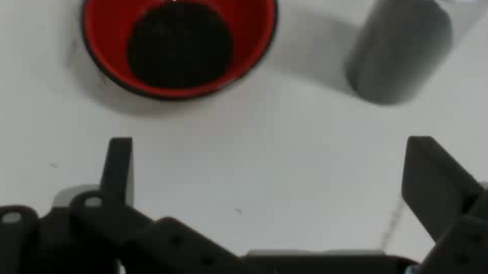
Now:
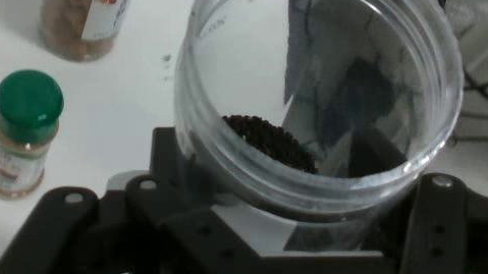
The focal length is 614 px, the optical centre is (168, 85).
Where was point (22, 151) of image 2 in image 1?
out of view
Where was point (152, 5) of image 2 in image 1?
out of view
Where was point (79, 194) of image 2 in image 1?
on the gripper
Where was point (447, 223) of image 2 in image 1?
out of view
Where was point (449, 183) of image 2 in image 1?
out of view
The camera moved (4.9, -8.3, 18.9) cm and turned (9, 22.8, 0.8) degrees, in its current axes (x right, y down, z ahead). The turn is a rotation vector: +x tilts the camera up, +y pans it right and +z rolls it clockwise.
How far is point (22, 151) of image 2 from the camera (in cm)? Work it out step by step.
In image 1: out of view, so can't triangulate
Depth by eye ≈ 34.7 cm
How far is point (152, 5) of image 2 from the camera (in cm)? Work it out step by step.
In image 1: out of view, so can't triangulate
Depth by eye ≈ 53.0 cm
